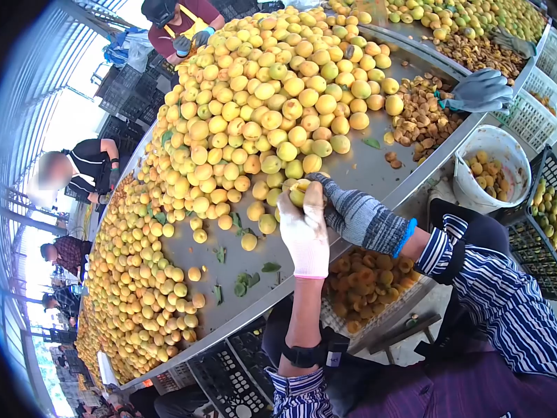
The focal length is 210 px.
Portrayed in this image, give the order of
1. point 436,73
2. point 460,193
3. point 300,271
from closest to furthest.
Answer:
point 300,271 → point 436,73 → point 460,193

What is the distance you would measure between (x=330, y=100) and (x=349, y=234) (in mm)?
321

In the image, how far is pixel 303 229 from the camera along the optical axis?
0.906ft

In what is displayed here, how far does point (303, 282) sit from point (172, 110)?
1.926 ft

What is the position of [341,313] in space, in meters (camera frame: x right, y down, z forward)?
(0.206, 0.356, 0.643)

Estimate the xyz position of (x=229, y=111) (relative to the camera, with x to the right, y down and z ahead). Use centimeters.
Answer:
(-12.6, -23.7, 47.8)

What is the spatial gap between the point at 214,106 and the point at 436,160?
51.6cm

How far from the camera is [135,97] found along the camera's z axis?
1617mm

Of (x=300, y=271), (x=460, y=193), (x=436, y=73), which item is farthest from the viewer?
(x=460, y=193)

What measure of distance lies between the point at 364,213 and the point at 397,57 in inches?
21.20

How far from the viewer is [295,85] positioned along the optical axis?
1.461ft

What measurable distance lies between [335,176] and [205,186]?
342 mm

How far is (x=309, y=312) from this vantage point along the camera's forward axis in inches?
10.76

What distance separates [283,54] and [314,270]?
497mm

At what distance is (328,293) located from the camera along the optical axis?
0.690m

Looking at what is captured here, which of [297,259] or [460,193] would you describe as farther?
[460,193]

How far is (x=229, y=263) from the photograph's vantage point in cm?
53.3

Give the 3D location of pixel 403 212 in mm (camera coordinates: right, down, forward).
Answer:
(468, 9, 706)

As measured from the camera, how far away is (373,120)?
447 millimetres

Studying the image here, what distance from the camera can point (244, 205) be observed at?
561mm

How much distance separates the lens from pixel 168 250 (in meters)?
0.674

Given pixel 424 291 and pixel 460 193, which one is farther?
pixel 460 193
